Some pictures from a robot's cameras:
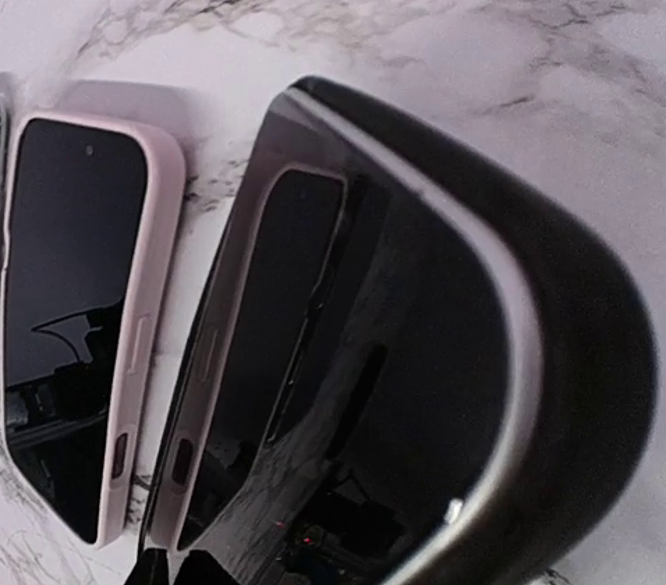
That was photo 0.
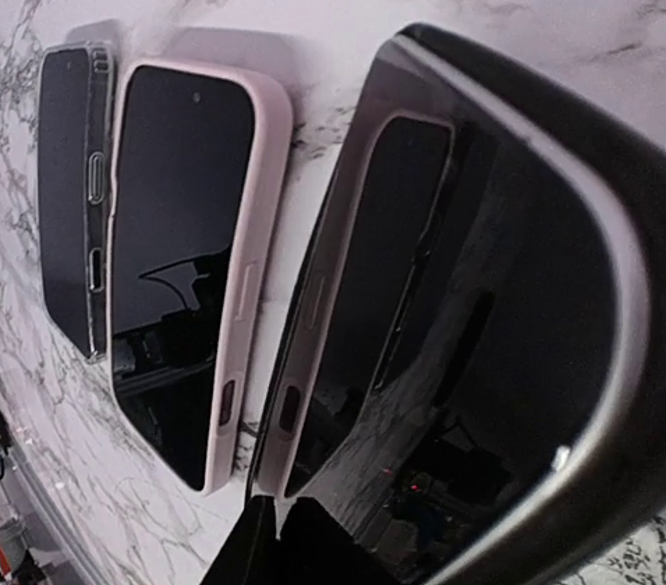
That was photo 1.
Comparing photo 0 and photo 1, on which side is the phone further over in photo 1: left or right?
right
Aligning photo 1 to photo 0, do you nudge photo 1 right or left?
left
